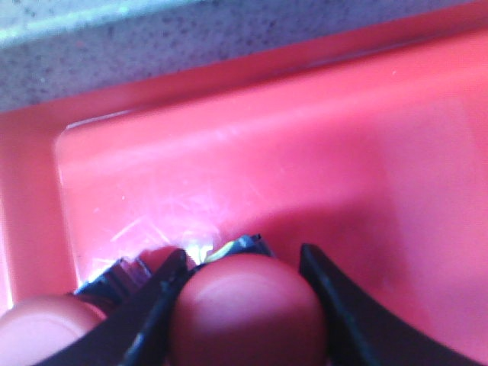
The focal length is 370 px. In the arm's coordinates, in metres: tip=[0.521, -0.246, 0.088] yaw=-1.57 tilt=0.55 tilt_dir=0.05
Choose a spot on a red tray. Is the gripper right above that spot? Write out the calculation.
Red tray: pixel (305, 144)
Spot straight below the gripper: (251, 277)
Gap right in the image ≈ 0.026 m
Gap up in the image ≈ 0.056 m
Image right, in the arm's axes = (cos(yaw), sin(yaw)) = (cos(-1.57), sin(-1.57)) = (0.001, -1.000)
Image up, in the arm's axes = (-sin(yaw), cos(yaw)) = (1.000, 0.001)
Move = gap right × image right + gap up × image up = 0.026 × (0.001, -1.000) + 0.056 × (1.000, 0.001) = (0.056, -0.026) m
New position = tip + move = (0.521, -0.246) + (0.056, -0.026) = (0.577, -0.272) m
Length of the move = √(0.056² + (-0.026)²) = 0.062 m
Lined up (within 0.02 m)? 0.062 ≥ 0.02, so no
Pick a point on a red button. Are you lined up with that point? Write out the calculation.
Red button: pixel (248, 313)
Spot straight below the gripper: (251, 277)
Gap right in the image ≈ 0.001 m
Gap up in the image ≈ -0.005 m
Image right, in the arm's axes = (cos(yaw), sin(yaw)) = (cos(-1.57), sin(-1.57)) = (0.001, -1.000)
Image up, in the arm's axes = (-sin(yaw), cos(yaw)) = (1.000, 0.001)
Move = gap right × image right + gap up × image up = 0.001 × (0.001, -1.000) + (-0.005) × (1.000, 0.001) = (-0.005, -0.001) m
New position = tip + move = (0.521, -0.246) + (-0.005, -0.001) = (0.516, -0.247) m
Length of the move = √((-0.005)² + (-0.001)²) = 0.005 m
Lined up (within 0.02 m)? 0.005 < 0.02, so yes
